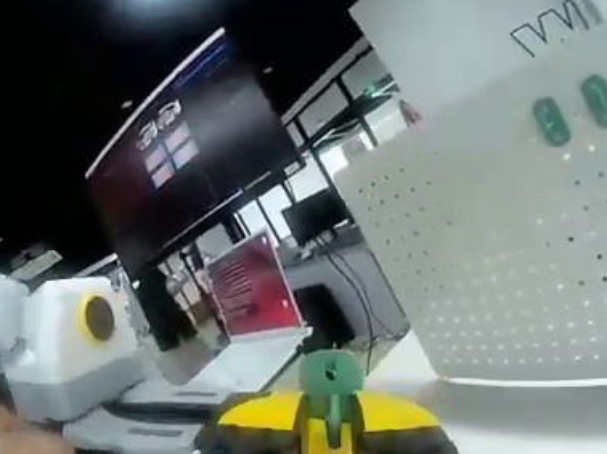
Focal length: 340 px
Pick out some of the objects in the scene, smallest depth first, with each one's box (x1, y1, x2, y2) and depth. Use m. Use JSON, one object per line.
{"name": "large black monitor", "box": [87, 30, 297, 276], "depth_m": 0.653}
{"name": "laptop", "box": [186, 231, 310, 391], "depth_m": 0.806}
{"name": "small black monitor", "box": [283, 188, 352, 245], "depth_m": 3.047}

